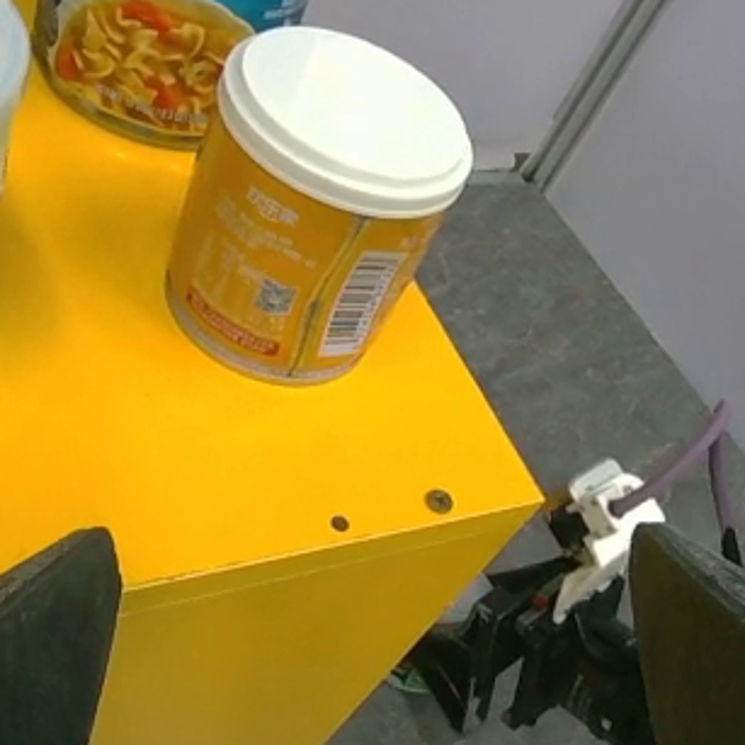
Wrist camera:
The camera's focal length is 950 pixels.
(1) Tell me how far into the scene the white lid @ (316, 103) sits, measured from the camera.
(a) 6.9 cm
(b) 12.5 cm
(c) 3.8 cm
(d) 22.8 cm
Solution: (d) 22.8 cm
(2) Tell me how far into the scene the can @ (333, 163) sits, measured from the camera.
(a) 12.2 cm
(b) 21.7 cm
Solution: (b) 21.7 cm
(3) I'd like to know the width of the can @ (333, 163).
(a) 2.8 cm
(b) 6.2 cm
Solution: (b) 6.2 cm
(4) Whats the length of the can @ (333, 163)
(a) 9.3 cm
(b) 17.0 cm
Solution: (a) 9.3 cm
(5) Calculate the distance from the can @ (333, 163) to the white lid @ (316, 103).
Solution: 2.1 cm
